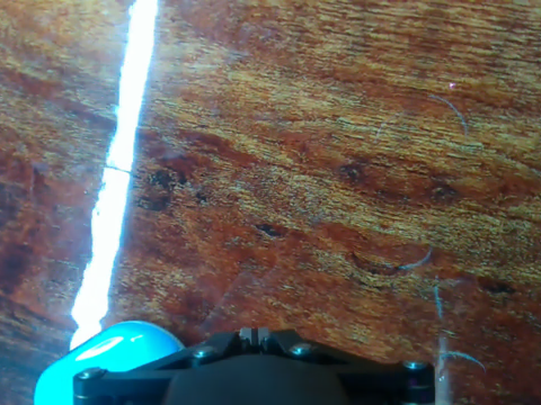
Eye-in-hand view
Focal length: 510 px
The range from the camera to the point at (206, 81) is 13.8 inches.
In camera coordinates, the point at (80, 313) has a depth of 16.6 inches.
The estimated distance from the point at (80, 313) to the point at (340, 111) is 10.6 inches.
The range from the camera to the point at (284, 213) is 14.0 inches.
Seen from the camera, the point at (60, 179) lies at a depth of 15.7 inches.
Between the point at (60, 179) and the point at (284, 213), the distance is 7.2 inches.
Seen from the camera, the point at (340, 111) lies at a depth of 13.0 inches.
